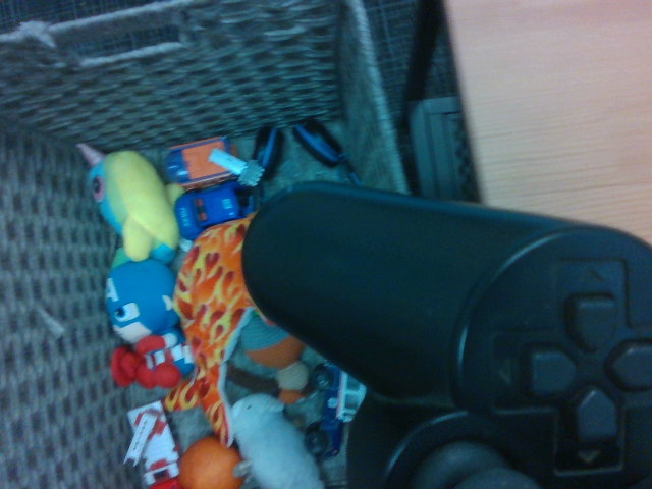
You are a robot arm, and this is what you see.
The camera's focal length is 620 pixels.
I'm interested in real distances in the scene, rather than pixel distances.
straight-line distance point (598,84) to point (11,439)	51 cm.
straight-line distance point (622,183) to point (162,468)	58 cm.
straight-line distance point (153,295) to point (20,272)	16 cm.
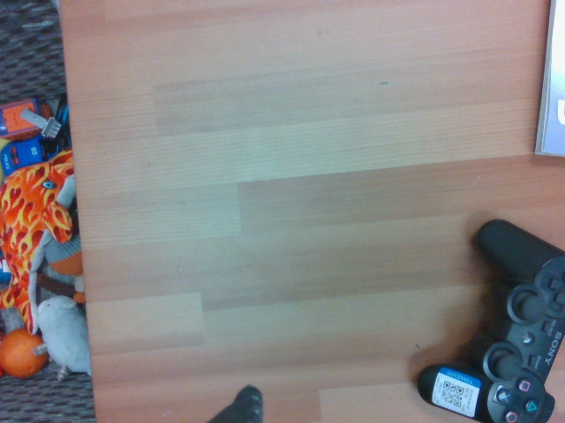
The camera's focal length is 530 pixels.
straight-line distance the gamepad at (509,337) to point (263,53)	29 cm.
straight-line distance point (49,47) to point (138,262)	40 cm.
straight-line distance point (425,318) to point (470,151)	14 cm.
